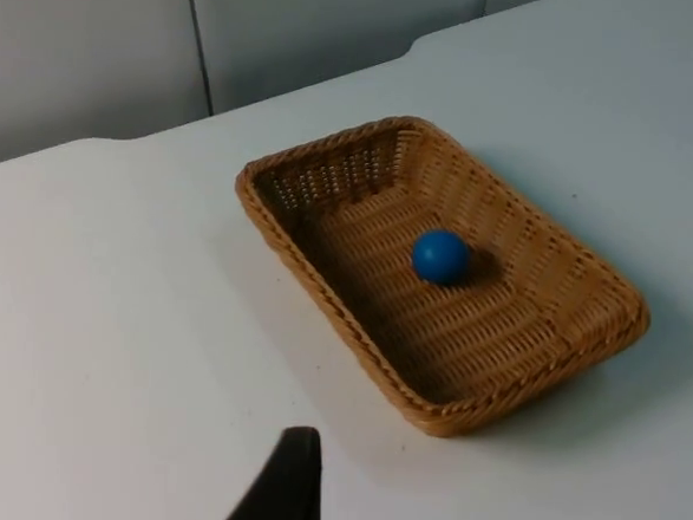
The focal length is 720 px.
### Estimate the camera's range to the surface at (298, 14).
The depth is 83.7 centimeters.

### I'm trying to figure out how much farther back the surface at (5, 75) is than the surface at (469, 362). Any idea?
Something like 19.1 centimeters.

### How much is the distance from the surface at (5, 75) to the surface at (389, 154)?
roughly 38.9 centimeters

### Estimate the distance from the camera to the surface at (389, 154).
Estimated at 66.5 centimeters.

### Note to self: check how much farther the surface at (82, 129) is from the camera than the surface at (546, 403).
The surface at (82, 129) sits 27.9 centimeters further back.

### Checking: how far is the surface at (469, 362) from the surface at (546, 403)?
Straight line: 6.0 centimeters.

